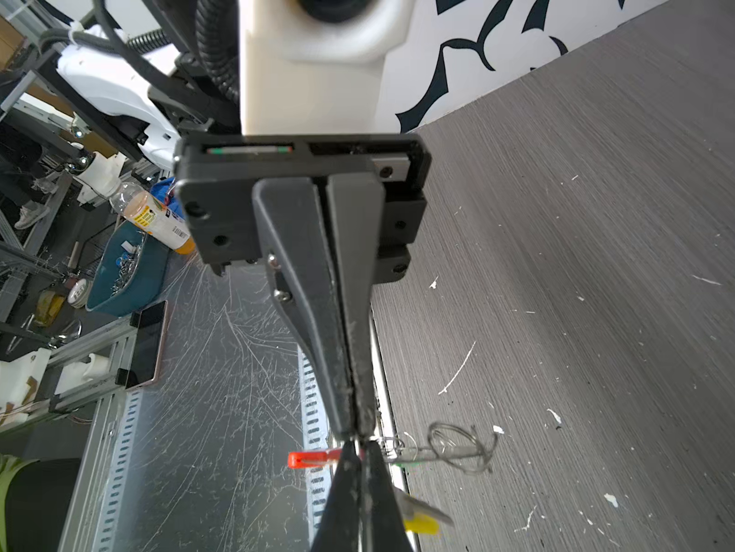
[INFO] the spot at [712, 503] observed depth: 272 millimeters
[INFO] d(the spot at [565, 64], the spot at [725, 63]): 196 millimeters
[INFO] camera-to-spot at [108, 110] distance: 338 millimeters
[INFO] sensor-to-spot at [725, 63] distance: 447 millimeters
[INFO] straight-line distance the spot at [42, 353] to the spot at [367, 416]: 935 millimeters
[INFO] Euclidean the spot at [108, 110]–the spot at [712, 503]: 687 millimeters
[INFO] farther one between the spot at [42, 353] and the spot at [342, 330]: The spot at [42, 353]
